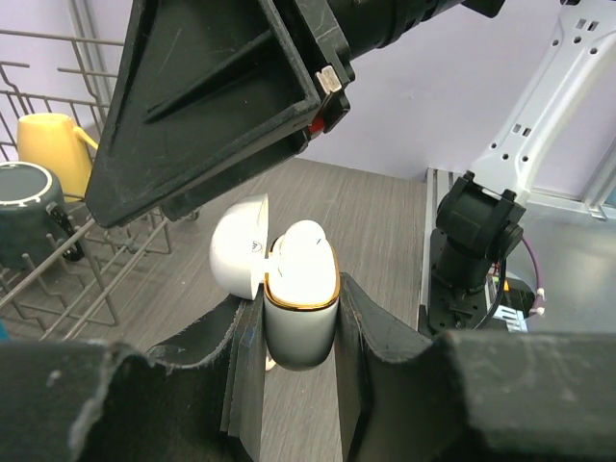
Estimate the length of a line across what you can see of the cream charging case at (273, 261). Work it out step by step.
True size ≈ 5.1 cm
Edge pixels: (233, 205), (332, 342)
Size in the image = √((332 − 233)² + (342 − 205)²) = 169 px
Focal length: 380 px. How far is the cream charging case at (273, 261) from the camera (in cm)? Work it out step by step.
Distance = focal length × true size / size in the image = 380 × 5.1 / 169 = 11.5 cm
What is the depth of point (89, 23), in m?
0.744
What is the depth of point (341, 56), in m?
0.131
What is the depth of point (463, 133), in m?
0.702
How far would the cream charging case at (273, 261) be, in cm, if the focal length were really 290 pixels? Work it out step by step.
Distance = focal length × true size / size in the image = 290 × 5.1 / 169 = 8.8 cm
